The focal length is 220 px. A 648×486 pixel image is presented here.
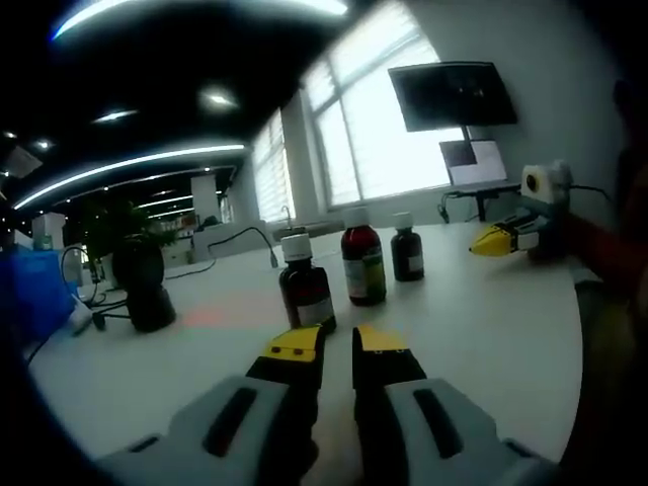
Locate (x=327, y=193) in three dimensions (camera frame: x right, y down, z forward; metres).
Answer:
(-0.037, -0.528, 2.604)

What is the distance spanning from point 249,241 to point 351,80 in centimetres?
195.4

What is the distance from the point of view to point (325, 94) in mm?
2225

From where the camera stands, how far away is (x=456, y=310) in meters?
0.20

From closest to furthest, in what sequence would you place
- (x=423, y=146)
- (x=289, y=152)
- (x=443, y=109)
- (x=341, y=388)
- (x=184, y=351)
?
(x=341, y=388) < (x=184, y=351) < (x=443, y=109) < (x=423, y=146) < (x=289, y=152)

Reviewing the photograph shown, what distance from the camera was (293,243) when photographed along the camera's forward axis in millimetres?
198

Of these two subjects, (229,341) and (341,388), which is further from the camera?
(229,341)

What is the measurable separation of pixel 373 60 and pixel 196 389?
2.42 m

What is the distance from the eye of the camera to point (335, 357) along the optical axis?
6.75 inches

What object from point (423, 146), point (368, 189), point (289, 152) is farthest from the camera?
point (289, 152)

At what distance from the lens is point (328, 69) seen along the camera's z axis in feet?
6.74

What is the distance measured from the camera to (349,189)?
2286mm

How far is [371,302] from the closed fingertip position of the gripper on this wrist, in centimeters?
15.0

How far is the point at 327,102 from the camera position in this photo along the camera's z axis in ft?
7.34

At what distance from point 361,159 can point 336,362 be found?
6.928 ft

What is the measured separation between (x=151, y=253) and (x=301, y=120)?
2870mm

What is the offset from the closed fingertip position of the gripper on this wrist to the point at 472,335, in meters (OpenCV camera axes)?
(0.132, 0.040, 0.025)

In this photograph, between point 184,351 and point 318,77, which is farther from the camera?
point 318,77

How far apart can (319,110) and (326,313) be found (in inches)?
108.60

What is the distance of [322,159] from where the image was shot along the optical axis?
2.56 metres

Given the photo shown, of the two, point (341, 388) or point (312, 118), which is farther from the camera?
point (312, 118)

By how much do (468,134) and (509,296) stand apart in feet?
3.52

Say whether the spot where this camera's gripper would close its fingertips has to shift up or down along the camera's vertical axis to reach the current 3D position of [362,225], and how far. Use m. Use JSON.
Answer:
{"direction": "up", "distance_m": 0.065}

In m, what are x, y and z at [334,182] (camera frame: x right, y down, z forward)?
(0.047, -0.634, 2.460)

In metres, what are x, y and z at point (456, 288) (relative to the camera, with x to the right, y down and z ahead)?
(0.175, 0.071, 0.257)

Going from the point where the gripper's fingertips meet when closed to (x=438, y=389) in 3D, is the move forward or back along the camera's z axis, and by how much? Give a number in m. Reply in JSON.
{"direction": "back", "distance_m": 0.071}

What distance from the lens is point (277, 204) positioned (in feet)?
12.32
